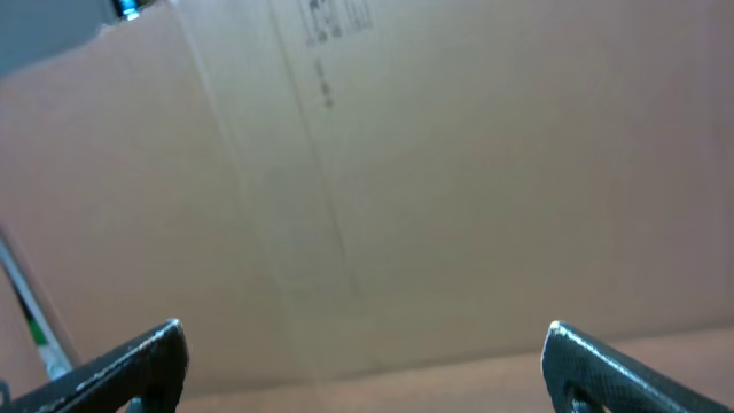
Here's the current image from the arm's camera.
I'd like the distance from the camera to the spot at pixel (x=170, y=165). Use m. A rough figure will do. Estimated at 0.69m.
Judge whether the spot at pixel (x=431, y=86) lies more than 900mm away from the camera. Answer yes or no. No
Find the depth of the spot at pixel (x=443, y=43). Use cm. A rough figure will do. Depth: 56cm.
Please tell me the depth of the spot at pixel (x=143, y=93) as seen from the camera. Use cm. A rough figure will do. Depth: 66cm.
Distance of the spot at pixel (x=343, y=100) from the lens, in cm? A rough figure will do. About 61cm.
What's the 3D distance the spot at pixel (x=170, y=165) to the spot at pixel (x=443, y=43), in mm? 529mm or so.
